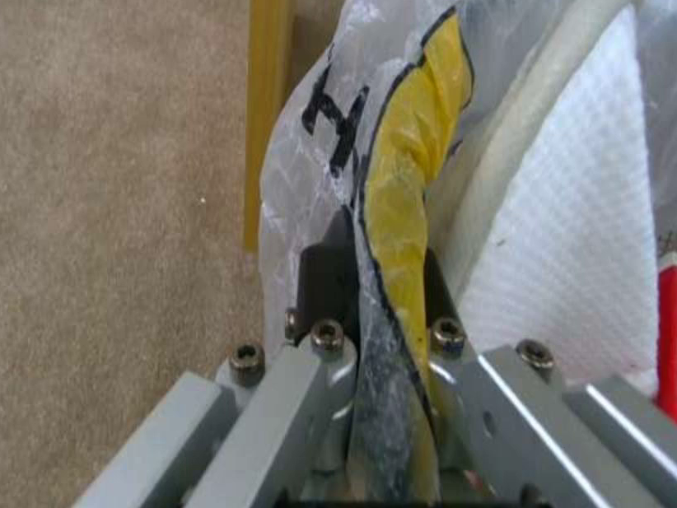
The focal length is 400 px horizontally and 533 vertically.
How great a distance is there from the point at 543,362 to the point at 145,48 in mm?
656

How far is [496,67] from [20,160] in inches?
21.63

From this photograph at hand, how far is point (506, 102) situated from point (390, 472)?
98mm

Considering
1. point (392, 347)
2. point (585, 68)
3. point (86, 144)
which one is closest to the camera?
point (392, 347)

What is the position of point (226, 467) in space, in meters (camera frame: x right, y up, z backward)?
(-0.018, -0.026, -0.065)

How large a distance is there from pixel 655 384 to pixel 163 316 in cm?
40.3

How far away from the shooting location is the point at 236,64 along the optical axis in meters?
0.62

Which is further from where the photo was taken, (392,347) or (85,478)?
(85,478)

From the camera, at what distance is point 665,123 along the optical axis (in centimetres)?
15.4

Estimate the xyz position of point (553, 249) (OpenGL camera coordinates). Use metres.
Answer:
(0.071, 0.001, -0.136)

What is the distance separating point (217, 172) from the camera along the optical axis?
0.52 m

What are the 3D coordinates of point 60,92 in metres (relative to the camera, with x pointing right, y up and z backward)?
(-0.375, 0.164, -0.525)

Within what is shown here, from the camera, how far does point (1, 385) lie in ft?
1.18

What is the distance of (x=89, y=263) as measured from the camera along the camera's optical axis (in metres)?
0.43

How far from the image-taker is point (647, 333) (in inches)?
5.52

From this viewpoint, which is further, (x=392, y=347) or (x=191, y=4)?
(x=191, y=4)

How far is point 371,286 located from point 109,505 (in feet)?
0.20

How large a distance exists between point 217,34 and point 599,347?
647 mm

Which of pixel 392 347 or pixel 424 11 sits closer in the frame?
pixel 392 347

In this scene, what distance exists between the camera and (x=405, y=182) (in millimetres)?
107

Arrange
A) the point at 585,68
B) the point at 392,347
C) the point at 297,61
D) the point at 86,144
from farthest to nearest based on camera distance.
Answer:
the point at 297,61 > the point at 86,144 > the point at 585,68 > the point at 392,347

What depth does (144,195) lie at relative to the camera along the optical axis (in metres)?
0.48

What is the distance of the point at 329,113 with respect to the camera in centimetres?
15.0
